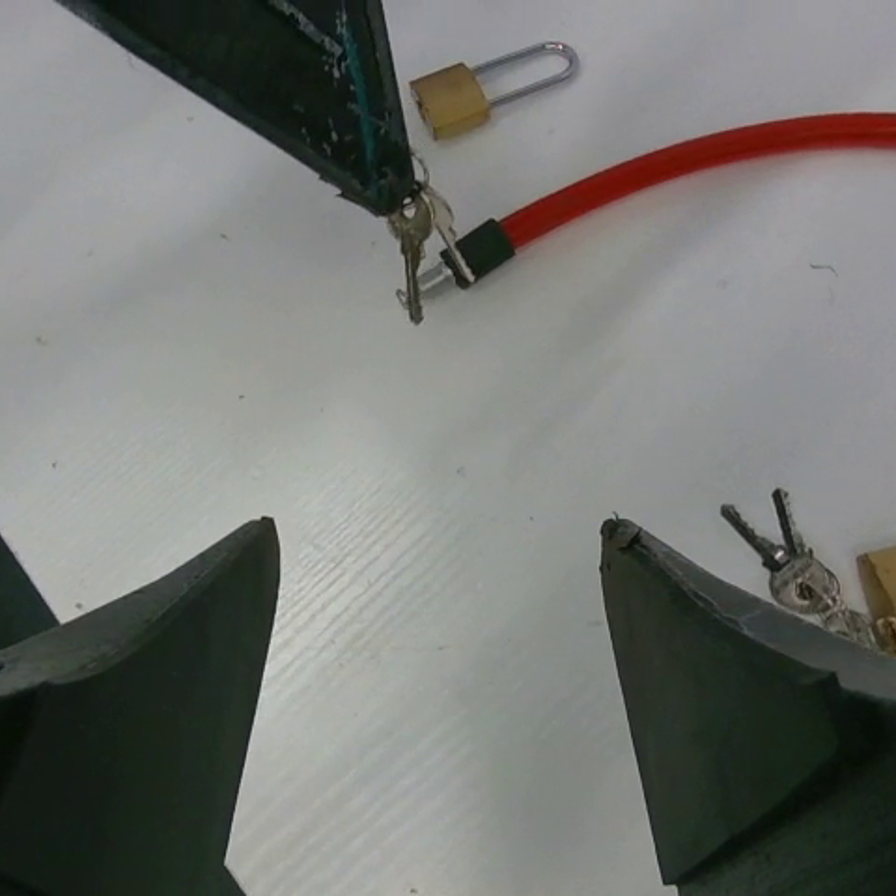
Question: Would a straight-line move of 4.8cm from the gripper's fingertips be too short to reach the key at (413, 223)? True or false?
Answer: True.

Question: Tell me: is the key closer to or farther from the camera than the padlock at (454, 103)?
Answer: Closer.

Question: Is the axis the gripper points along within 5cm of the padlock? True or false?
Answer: True.

